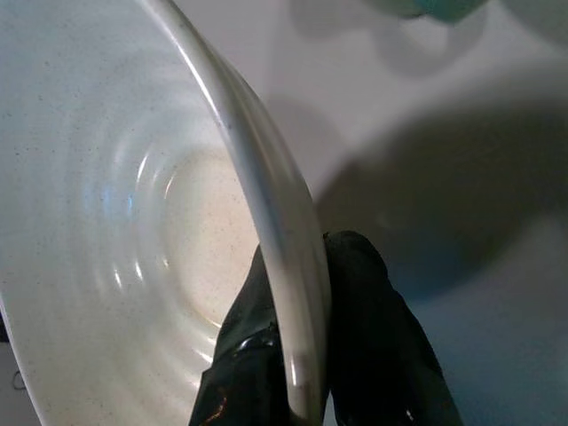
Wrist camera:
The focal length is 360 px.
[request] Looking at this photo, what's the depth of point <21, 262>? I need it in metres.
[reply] Roughly 0.160 m.
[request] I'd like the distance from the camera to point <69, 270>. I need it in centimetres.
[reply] 16.6 cm, roughly.
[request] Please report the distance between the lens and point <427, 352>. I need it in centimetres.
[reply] Approximately 6.5 cm.
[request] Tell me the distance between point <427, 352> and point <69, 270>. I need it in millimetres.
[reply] It comes to 161 mm.
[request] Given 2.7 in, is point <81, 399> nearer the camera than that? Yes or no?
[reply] no
